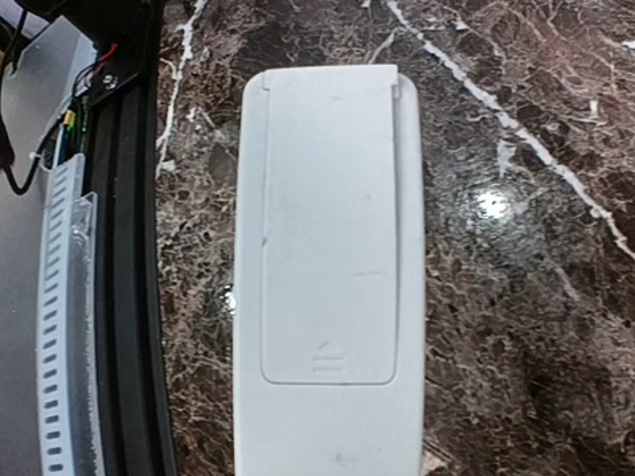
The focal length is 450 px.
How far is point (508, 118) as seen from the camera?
0.207 meters

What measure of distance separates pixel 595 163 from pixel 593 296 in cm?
6.4

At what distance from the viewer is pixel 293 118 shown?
0.086 m

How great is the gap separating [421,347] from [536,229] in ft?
0.433

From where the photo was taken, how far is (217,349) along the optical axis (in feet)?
0.737

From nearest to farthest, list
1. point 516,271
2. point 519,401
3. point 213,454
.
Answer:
1. point 519,401
2. point 516,271
3. point 213,454

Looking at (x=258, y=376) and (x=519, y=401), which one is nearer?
(x=258, y=376)

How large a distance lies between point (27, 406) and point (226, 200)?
215 millimetres

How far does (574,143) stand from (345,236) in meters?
0.165

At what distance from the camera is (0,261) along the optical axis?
0.351 m

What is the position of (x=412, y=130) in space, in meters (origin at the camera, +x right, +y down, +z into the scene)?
(0.018, -0.021, 0.085)

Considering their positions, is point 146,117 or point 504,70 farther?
point 146,117

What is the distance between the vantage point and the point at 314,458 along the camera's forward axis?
0.076 m

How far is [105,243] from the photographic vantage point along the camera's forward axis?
29.2 centimetres

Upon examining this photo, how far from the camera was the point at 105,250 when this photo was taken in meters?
0.290

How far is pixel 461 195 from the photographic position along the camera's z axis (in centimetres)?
20.3

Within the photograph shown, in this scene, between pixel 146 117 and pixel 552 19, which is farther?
pixel 146 117

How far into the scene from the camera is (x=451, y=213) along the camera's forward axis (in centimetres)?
20.2

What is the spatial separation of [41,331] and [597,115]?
0.377 metres

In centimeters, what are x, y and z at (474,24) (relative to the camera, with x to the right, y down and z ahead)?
(9.1, -12.8, 23.8)

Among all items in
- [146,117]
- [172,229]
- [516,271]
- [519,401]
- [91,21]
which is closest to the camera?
[519,401]

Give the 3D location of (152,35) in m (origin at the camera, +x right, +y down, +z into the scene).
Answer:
(-0.152, -0.189, 0.375)

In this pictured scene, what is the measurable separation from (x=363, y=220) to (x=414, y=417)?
37 mm
